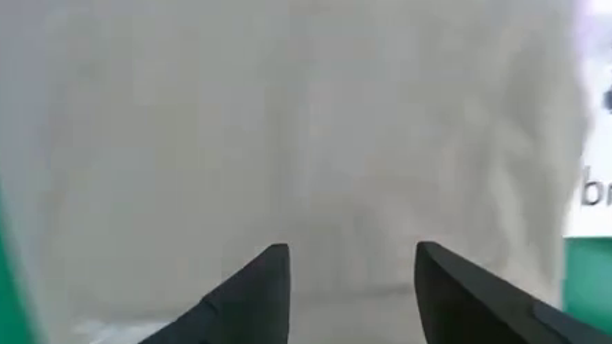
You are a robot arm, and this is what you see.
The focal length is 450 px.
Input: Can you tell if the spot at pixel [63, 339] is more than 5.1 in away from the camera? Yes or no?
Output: yes
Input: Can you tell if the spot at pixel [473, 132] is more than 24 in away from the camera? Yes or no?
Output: no
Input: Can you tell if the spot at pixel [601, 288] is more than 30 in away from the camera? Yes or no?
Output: no
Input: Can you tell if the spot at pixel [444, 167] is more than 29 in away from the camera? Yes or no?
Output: no
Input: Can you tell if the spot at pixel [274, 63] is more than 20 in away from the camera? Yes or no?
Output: no
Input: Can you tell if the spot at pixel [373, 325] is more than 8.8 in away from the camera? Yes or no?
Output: yes
